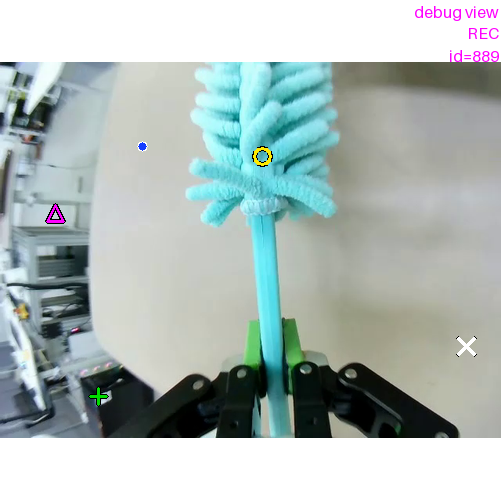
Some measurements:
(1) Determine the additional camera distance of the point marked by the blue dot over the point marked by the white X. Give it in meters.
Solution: About 0.203 m further away.
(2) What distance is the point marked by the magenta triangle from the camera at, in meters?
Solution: Maybe 2.542 m.
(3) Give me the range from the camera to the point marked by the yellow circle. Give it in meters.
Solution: Looks like 0.101 m.
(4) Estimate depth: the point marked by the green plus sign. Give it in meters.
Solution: Close to 1.430 m.
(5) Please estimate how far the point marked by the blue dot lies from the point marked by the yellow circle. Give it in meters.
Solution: My estimate is 0.349 m.
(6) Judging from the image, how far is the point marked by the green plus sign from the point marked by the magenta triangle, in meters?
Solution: About 2.100 m apart.
